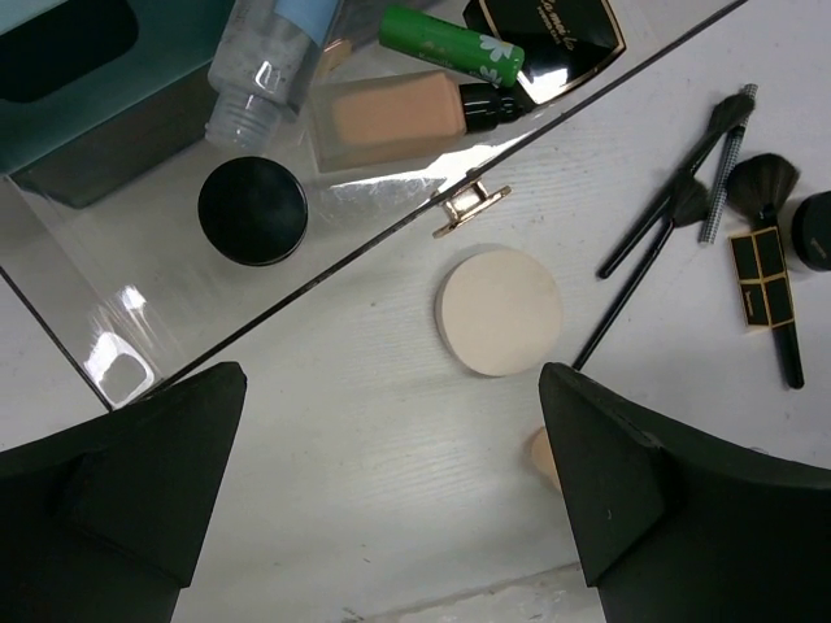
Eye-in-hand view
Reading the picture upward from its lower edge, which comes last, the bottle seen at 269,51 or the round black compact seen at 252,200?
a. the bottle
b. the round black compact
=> a. the bottle
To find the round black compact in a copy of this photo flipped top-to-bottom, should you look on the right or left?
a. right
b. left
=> b. left
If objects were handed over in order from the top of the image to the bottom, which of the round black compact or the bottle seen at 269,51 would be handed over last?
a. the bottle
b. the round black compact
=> b. the round black compact
